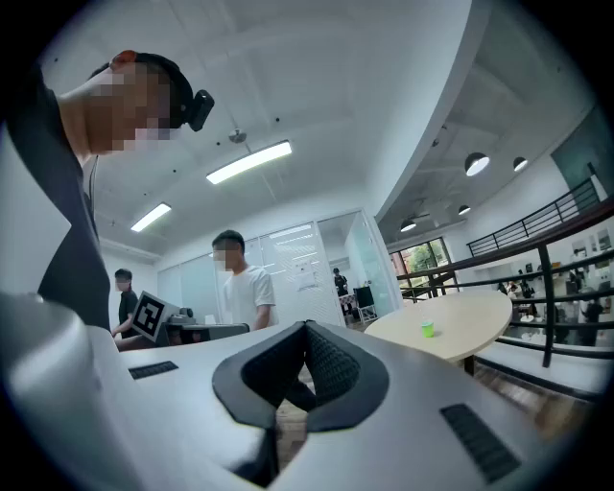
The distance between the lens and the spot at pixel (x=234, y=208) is 9.5 ft.
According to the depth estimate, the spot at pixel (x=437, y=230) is 16.8 ft from the camera.
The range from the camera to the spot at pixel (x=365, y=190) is 8.8 ft.
